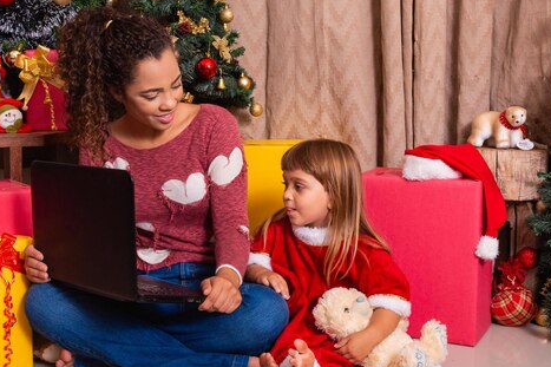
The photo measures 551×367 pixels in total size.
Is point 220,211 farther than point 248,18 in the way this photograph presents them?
No

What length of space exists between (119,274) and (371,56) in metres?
1.26

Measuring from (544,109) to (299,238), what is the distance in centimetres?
91

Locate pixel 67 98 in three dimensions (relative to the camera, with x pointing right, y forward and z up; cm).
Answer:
(-45, 167, 18)

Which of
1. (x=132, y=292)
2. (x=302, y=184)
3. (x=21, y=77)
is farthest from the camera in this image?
(x=21, y=77)

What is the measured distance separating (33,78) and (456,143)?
48.6 inches

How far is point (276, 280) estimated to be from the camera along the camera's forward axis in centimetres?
164

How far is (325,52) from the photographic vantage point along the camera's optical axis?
7.96 ft

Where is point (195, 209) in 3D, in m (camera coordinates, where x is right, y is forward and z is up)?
(-0.17, 1.65, -0.06)

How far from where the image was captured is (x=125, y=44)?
156 centimetres

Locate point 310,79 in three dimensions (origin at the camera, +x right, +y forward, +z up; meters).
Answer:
(0.11, 2.46, 0.33)

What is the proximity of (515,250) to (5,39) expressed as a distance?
1575mm

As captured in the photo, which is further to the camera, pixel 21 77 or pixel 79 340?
pixel 21 77

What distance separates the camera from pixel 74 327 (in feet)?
5.19

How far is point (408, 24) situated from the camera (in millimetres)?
2264

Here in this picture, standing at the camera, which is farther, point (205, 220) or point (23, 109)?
point (23, 109)

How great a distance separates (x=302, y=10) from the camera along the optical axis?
8.02ft

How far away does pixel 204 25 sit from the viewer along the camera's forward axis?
7.49 feet

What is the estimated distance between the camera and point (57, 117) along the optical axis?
2258 millimetres

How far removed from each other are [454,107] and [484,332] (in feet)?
2.27

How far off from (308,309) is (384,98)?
34.1 inches

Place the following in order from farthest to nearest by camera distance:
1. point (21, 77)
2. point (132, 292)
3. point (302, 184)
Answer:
point (21, 77)
point (302, 184)
point (132, 292)

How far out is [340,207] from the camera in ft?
5.44
